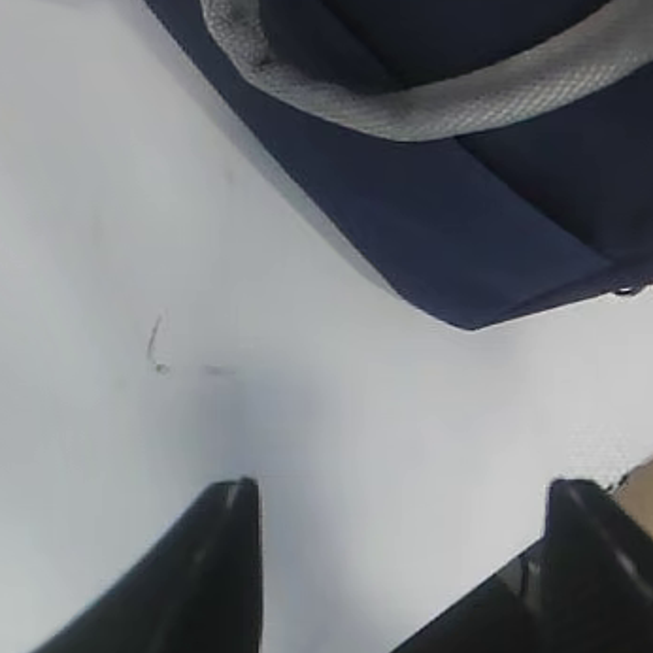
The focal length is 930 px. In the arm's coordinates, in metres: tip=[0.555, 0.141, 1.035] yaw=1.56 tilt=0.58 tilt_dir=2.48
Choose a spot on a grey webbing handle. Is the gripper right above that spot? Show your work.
Grey webbing handle: pixel (476, 106)
Where the gripper would land: (148, 435)
Offset right in the picture ≈ 0.058 m
Offset up in the picture ≈ 0.090 m
Picture right, in the arm's axes = (cos(yaw), sin(yaw)) = (cos(1.56), sin(1.56)) = (0.011, 1.000)
Picture up, in the arm's axes = (-sin(yaw), cos(yaw)) = (-1.000, 0.011)
Move = offset right * picture right + offset up * picture up = 0.058 * (0.011, 1.000) + 0.090 * (-1.000, 0.011) = (-0.089, 0.059) m
Goal = tip + move = (0.555, 0.141) + (-0.089, 0.059) = (0.466, 0.200) m
Distance to move = sqrt((-0.089)^2 + 0.059^2) = 0.107 m
Lined up (within 0.02 m)? 0.107 >= 0.02, so no
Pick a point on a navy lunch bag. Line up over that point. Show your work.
Navy lunch bag: pixel (548, 93)
Where the gripper would land: (148, 435)
Offset right in the picture ≈ 0.069 m
Offset up in the picture ≈ 0.091 m
Picture right, in the arm's axes = (cos(yaw), sin(yaw)) = (cos(1.56), sin(1.56)) = (0.011, 1.000)
Picture up, in the arm's axes = (-sin(yaw), cos(yaw)) = (-1.000, 0.011)
Move = offset right * picture right + offset up * picture up = 0.069 * (0.011, 1.000) + 0.091 * (-1.000, 0.011) = (-0.090, 0.070) m
Goal = tip + move = (0.555, 0.141) + (-0.090, 0.070) = (0.465, 0.211) m
Distance to move = sqrt((-0.090)^2 + 0.070^2) = 0.114 m
Already lined up (within 0.02 m)? 0.114 >= 0.02, so no
